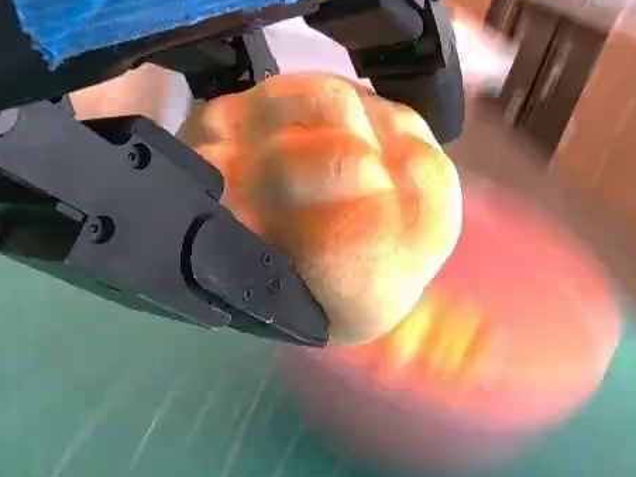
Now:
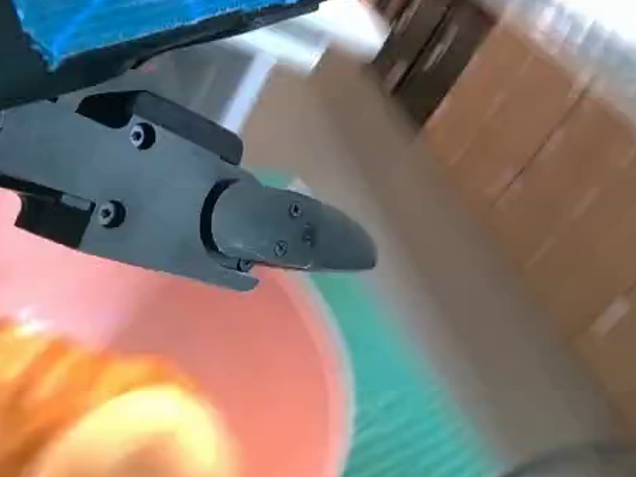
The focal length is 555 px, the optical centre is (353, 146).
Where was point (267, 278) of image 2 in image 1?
[489, 249]
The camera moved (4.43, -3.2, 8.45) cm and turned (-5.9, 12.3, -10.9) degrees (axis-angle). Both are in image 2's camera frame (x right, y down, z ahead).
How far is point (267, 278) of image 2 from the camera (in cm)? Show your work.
Match in image 1: (489, 249)
Lens distortion: small
Without the rotation = (489, 249) rotated by (5.9, -12.3, 10.9) degrees = (351, 201)
Parallax in x = 351 - 267 = 84 px
Pixels from centre = 351 - 353 = -2 px
Depth = (focal length * move right - pixels from centre * move ahead) / parallax = (555 * 4.43 - (-2) * 8.45) / 84 = (2458.65 - (-16.9)) / 84 = 2475.55 / 84 = 29.5 cm
